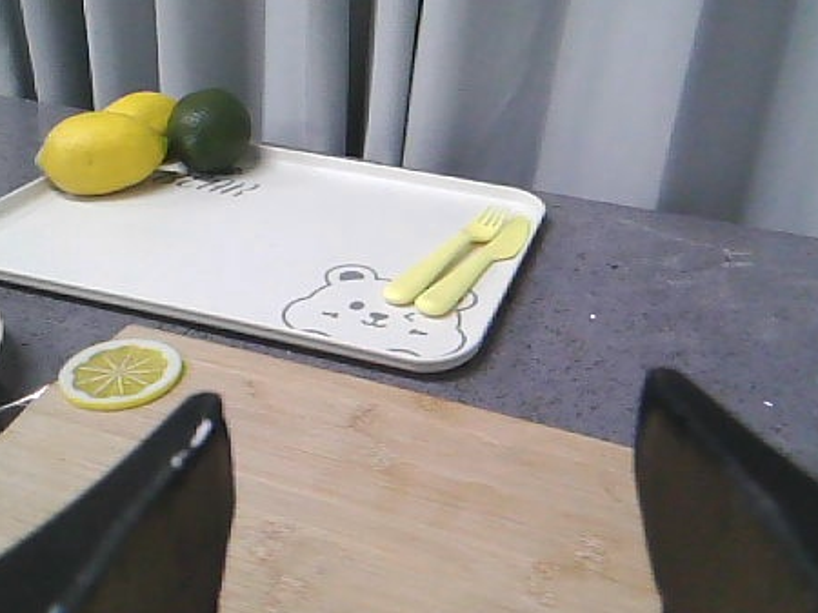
What translation, sideways and vertical only, points the jaws at the cutting board at pixel [391, 513]?
a) left: 2 cm, up: 19 cm b) left: 2 cm, down: 19 cm
b)
Measured only along the gripper's pointing direction, how far away from the fingertips is the cutting board at pixel [391, 513]?
a) 21 cm b) 11 cm
a)
